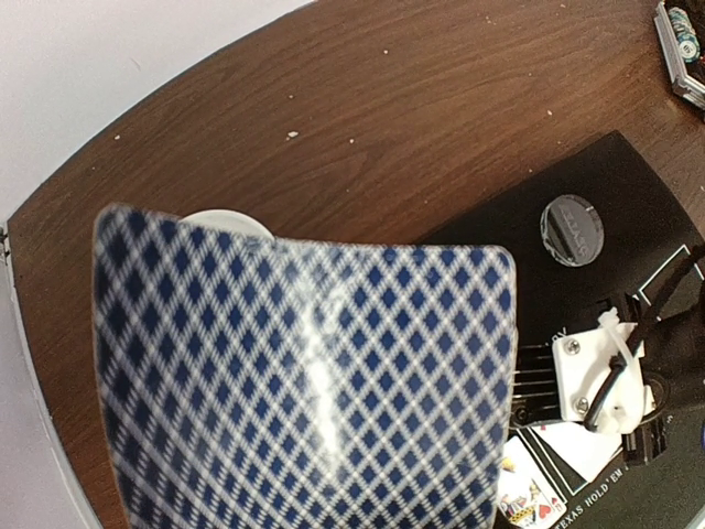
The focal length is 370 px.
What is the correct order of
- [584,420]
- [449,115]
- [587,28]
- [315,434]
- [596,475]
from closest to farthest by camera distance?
1. [315,434]
2. [584,420]
3. [596,475]
4. [449,115]
5. [587,28]

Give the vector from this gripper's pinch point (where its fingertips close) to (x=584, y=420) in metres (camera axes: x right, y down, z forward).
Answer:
(0.091, 0.008, 0.033)

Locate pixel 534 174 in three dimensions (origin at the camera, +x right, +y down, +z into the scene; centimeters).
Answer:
(15.2, -8.8, 29.6)

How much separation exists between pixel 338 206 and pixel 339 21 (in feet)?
0.794

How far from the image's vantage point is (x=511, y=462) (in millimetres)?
234

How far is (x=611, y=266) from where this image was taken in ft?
0.874

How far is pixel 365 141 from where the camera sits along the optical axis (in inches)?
12.22

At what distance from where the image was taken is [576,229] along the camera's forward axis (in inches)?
10.60

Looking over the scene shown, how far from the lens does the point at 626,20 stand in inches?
14.09

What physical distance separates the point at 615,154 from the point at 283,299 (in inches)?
14.27

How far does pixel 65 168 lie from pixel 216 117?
0.211 metres

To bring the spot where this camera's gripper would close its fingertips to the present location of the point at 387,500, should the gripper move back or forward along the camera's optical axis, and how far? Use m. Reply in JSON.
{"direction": "back", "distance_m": 0.042}

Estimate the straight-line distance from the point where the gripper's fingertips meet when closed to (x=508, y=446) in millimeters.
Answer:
192

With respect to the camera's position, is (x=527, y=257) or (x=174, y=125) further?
(x=174, y=125)

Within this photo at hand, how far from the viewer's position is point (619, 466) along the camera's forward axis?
0.227 meters

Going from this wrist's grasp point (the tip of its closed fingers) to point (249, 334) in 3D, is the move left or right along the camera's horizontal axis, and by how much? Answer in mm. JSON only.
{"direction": "left", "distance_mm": 17}

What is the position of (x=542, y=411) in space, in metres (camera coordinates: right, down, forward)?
(0.072, 0.055, 0.130)

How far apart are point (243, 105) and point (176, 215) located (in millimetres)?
128

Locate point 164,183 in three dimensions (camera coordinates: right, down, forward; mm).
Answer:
(-189, -87, 312)

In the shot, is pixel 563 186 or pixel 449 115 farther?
pixel 449 115

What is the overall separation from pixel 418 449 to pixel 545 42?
464mm

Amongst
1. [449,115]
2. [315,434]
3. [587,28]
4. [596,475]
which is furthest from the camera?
[587,28]

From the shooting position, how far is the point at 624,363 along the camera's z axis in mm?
144

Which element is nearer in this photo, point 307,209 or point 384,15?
point 307,209

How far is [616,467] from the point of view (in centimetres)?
22.7

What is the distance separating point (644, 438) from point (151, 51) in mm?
534

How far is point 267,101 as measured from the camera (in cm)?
32.8
